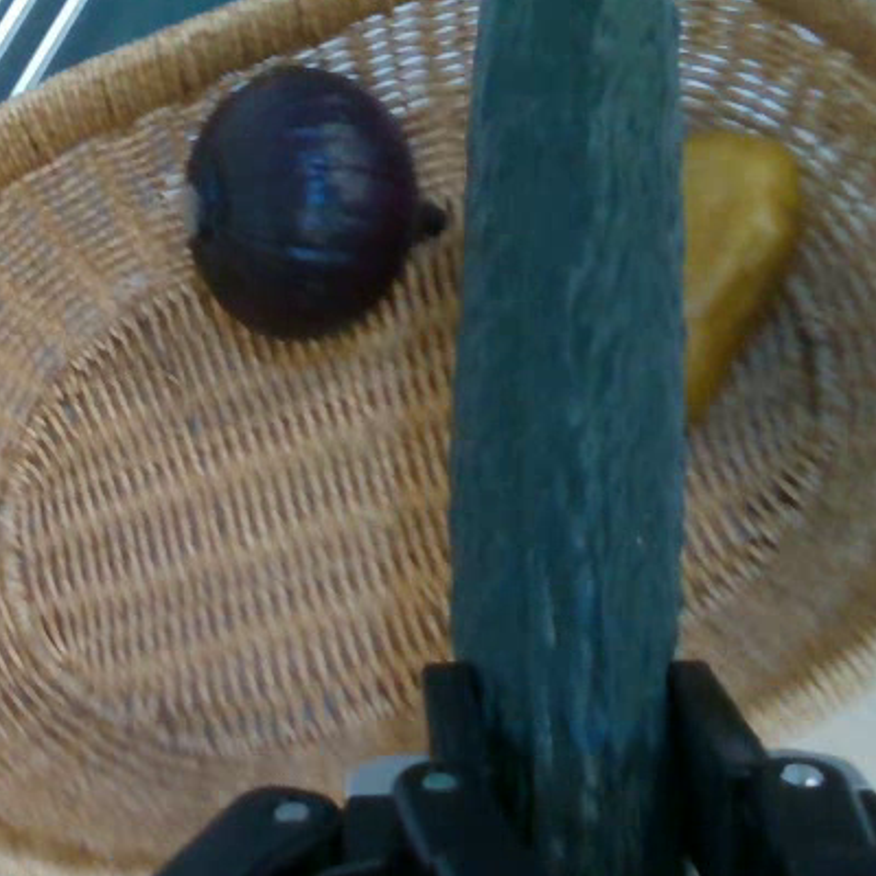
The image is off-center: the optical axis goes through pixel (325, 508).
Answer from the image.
- Roughly where is the brownish-yellow potato relative to the camera, in centimeters? Use x right, y up, z forward for the axes and give x, y, z.
= 11.6, 9.3, 37.4
- Express the location of the dark purple onion relative to the camera as a 3D vector in centimeters, with the axes being x right, y up, z forward.
= -0.4, 8.7, 39.1
